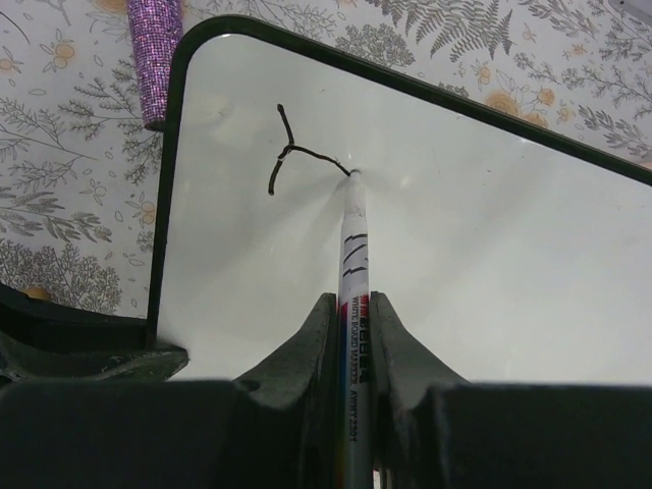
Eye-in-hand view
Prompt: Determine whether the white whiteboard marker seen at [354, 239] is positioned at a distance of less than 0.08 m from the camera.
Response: Nope.

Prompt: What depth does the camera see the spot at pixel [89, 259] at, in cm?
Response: The depth is 35.3 cm.

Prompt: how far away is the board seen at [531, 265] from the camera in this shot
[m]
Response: The camera is 0.208 m from the board seen at [531, 265].

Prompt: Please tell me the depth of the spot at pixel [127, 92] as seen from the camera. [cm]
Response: It's about 36.7 cm away.

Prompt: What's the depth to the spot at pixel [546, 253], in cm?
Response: Around 20.2 cm.

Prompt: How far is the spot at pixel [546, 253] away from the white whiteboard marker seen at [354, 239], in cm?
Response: Straight line: 11.3 cm.

